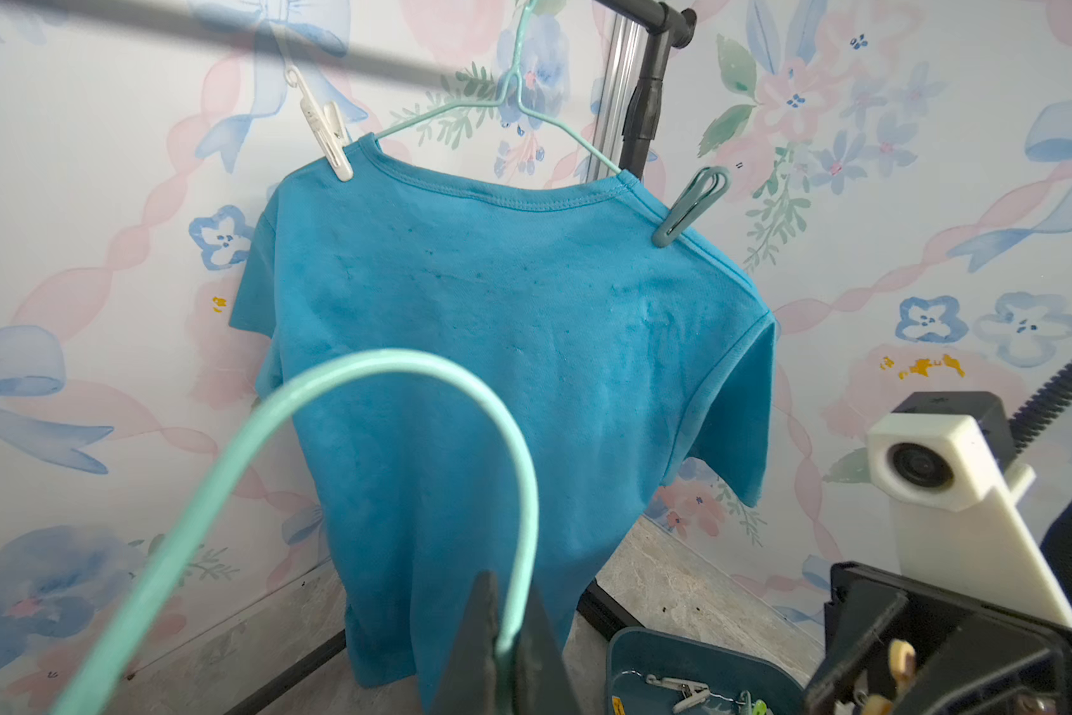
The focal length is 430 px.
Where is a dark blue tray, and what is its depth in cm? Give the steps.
Position in the image: (642, 650)
Opposite edges: (607, 674), (787, 674)
Span in the image = 787 - 607 = 180 px
True span ≈ 22.0 cm
Depth = focal length * true span / span in the image = 430 * 22.0 / 180 = 52.6 cm
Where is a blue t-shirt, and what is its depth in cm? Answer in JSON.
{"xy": [617, 335], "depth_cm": 32.2}
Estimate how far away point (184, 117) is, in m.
0.37
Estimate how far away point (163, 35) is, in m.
0.35
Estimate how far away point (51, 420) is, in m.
0.38
